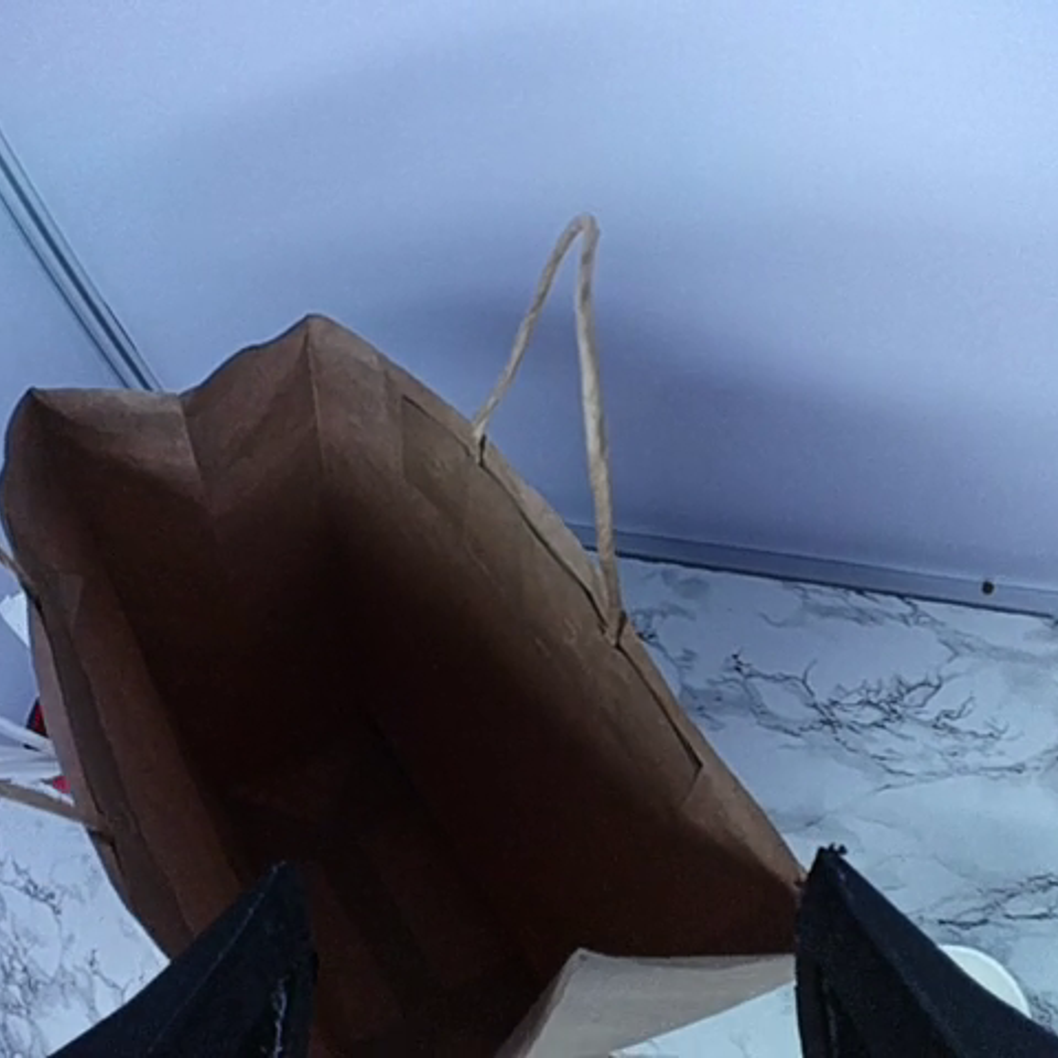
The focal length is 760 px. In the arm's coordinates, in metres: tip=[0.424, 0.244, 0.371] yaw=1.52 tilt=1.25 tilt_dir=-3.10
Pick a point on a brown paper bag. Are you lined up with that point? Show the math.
Brown paper bag: pixel (331, 651)
Going straight down, the gripper lands: below the picture
Offset right in the picture: about -0.160 m
Offset up in the picture: about 0.189 m
Picture right, in the arm's axes = (cos(yaw), sin(yaw)) = (cos(1.52), sin(1.52)) = (0.051, 0.999)
Picture up, in the arm's axes = (-sin(yaw), cos(yaw)) = (-0.999, 0.051)
Move = offset right * picture right + offset up * picture up = -0.160 * (0.051, 0.999) + 0.189 * (-0.999, 0.051) = (-0.197, -0.150) m
Target = tip + move = (0.424, 0.244) + (-0.197, -0.150) = (0.227, 0.094) m
Length of the move = sqrt((-0.197)^2 + (-0.150)^2) = 0.248 m
Lined up (within 0.02 m)? 0.248 >= 0.02, so no
